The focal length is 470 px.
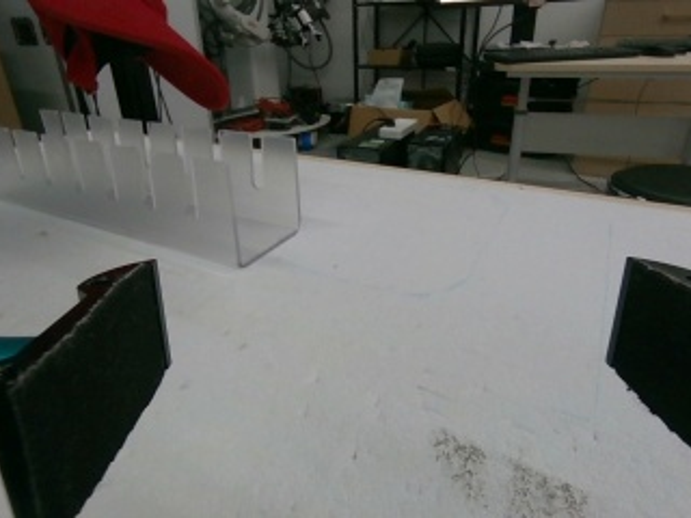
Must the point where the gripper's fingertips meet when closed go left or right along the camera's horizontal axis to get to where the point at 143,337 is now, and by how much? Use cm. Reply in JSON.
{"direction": "left", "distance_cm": 4.2}

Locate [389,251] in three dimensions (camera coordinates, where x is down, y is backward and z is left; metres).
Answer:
(-0.005, -0.304, -0.028)

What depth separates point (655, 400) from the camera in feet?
0.274

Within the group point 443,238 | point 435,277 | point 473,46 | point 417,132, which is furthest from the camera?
point 473,46

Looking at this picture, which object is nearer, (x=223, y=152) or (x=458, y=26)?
(x=223, y=152)

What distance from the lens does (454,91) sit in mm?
3012

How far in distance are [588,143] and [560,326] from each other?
1.755m

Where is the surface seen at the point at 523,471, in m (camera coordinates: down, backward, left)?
(0.072, -0.159, -0.060)

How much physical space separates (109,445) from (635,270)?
0.095m

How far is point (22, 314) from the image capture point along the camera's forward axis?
249mm

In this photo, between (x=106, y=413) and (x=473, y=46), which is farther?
(x=473, y=46)

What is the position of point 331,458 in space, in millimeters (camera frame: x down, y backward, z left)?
(70, -165, 5)

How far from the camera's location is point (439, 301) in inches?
9.87

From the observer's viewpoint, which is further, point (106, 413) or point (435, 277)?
point (435, 277)

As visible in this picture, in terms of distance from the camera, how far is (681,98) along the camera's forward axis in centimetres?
199.2

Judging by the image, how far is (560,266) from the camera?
28.0 centimetres

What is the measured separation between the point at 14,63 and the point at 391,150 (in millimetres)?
1794

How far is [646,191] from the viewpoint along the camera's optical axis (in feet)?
3.371

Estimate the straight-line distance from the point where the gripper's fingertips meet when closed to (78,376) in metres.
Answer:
0.066

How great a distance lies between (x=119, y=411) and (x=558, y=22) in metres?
2.994

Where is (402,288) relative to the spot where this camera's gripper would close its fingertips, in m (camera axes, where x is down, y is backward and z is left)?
(0.010, -0.151, -0.025)

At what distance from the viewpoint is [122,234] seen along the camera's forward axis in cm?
33.6

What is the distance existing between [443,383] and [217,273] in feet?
0.503

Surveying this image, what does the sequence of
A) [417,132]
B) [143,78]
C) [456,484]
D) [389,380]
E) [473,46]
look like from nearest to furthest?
[456,484]
[389,380]
[143,78]
[417,132]
[473,46]

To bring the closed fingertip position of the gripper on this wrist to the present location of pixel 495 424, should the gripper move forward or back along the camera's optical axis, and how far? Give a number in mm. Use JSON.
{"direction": "forward", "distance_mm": 64}

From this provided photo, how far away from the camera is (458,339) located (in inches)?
8.75

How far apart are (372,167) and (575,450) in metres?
0.343
